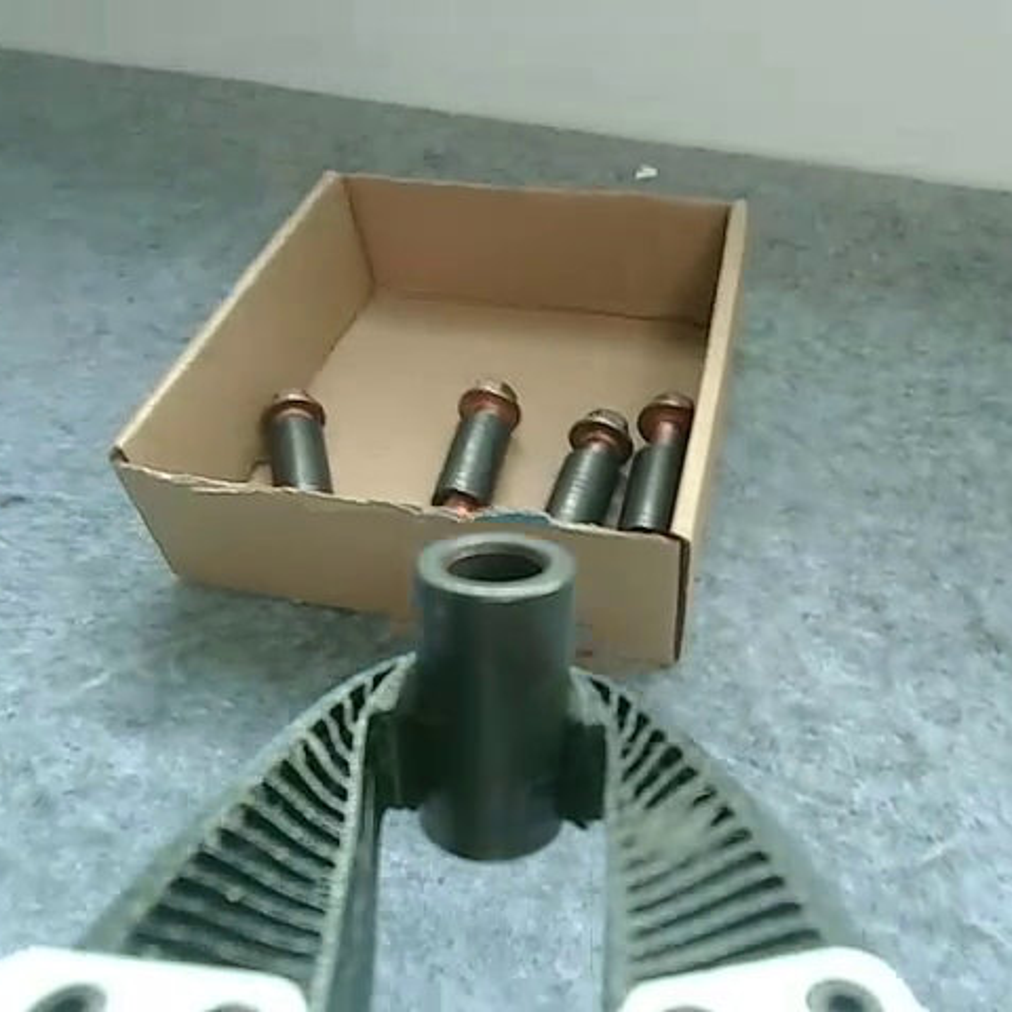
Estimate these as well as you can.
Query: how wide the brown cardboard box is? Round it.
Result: ~6 inches
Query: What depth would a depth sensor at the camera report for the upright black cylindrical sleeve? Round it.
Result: ~4 inches
